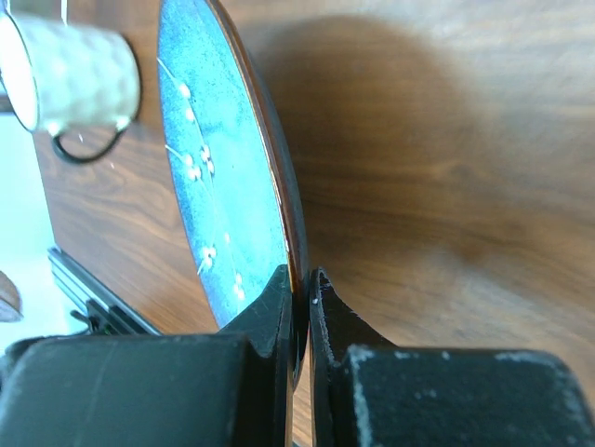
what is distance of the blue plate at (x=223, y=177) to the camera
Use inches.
7.6 inches
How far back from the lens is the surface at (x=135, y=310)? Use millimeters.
497 millimeters
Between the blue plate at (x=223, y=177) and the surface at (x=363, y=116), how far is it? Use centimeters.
8.1 centimeters
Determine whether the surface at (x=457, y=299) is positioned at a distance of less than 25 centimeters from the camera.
yes
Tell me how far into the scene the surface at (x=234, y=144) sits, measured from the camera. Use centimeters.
17.4 centimeters
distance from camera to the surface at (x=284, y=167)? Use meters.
0.106 meters
